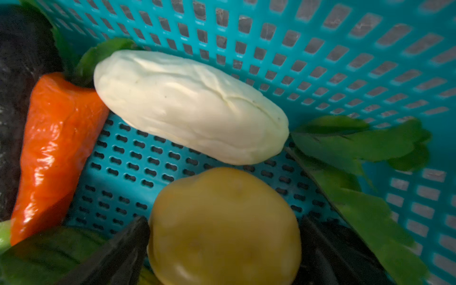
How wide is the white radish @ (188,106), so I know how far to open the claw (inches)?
1.9 inches

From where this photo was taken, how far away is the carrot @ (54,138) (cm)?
9.9 centimetres

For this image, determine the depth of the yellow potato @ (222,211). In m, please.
0.084 metres

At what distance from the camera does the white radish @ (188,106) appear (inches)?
3.4 inches

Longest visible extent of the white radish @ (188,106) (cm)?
12.4 centimetres

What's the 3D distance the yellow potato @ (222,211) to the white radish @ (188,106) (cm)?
5.5 centimetres

